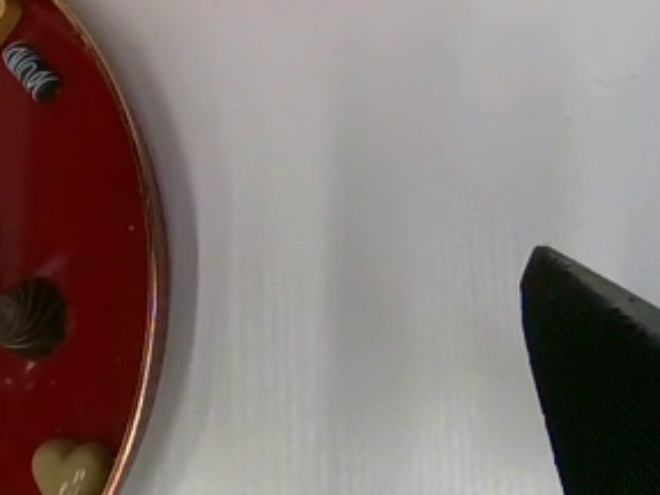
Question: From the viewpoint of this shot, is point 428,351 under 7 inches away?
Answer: No.

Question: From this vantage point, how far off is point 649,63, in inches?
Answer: Roughly 10.9 inches.

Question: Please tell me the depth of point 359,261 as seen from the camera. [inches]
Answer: Roughly 11.8 inches.

